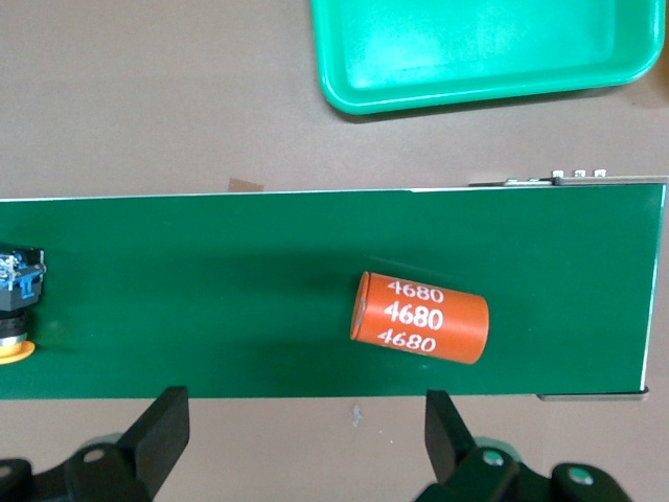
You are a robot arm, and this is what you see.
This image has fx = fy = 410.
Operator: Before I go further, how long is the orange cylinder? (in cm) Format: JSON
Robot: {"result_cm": 8.2}
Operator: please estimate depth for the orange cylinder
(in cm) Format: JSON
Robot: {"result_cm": 24.1}
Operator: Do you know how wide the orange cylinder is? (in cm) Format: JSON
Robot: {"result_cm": 4.3}
